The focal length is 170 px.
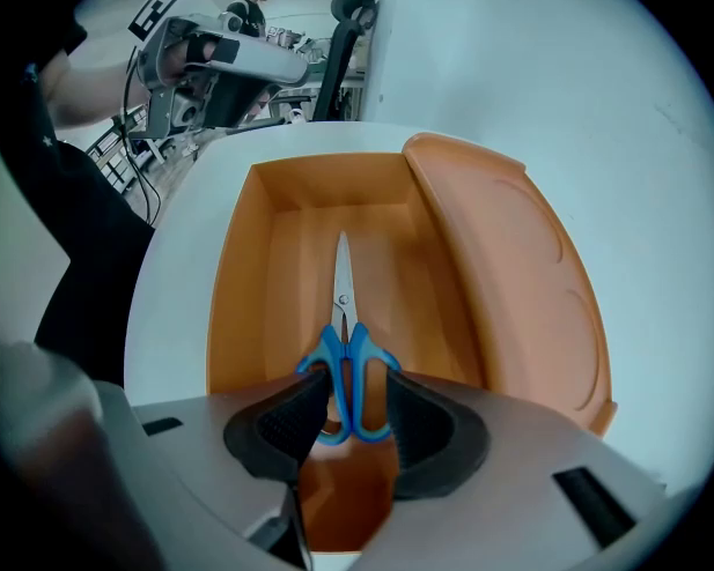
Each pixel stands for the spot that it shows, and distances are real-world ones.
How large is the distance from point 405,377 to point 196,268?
0.775 ft

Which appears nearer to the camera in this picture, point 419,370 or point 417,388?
point 417,388

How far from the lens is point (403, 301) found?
155 millimetres

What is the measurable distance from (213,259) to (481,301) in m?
0.259

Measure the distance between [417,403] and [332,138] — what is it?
41.4 cm

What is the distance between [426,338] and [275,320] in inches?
5.23

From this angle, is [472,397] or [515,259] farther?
[515,259]

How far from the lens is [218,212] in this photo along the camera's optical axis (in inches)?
7.51

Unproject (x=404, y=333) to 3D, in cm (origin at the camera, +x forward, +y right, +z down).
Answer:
(14.4, 4.1, 4.1)

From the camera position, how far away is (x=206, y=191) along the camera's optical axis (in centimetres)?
20.4

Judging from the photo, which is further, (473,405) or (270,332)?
(270,332)

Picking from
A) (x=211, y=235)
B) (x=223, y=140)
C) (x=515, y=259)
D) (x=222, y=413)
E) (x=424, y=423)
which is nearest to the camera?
(x=222, y=413)

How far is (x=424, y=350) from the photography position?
14.0 cm

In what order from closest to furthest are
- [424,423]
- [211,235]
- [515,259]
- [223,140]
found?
[424,423], [515,259], [211,235], [223,140]

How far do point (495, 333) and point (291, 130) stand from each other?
0.471 metres

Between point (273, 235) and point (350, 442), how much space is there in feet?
0.673

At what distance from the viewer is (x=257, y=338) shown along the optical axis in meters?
0.128

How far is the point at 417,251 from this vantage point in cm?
17.4

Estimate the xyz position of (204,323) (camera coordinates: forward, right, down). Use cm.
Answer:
(14.1, -15.4, 3.9)

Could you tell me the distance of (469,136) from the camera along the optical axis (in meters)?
0.361

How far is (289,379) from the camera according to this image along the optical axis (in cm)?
8.6

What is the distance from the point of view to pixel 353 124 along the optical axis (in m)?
0.313

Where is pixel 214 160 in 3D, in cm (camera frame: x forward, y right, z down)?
(23.7, -27.8, -24.6)
